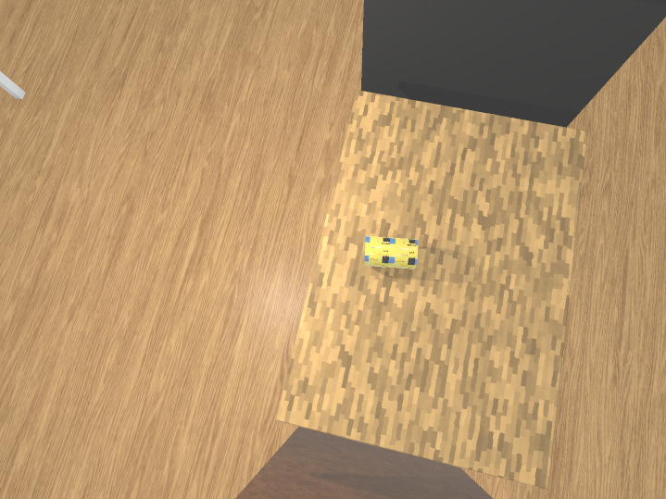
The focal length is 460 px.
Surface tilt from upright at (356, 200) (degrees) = 90°
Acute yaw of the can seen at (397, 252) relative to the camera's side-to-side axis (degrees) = 4°
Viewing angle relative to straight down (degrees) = 15°
